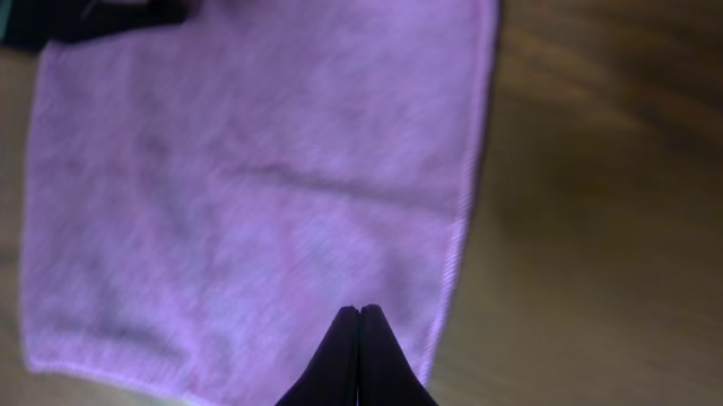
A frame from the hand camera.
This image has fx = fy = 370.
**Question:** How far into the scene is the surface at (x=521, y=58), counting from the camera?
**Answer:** I'd estimate 196 mm.

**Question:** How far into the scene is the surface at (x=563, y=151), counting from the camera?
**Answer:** I'd estimate 190 mm.

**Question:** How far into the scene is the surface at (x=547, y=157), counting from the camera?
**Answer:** I'd estimate 192 mm.

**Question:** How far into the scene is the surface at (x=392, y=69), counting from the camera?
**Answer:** I'd estimate 206 mm.

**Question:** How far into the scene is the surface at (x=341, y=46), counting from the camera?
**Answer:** I'd estimate 212 mm.

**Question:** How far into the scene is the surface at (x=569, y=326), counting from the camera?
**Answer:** I'd estimate 187 mm.

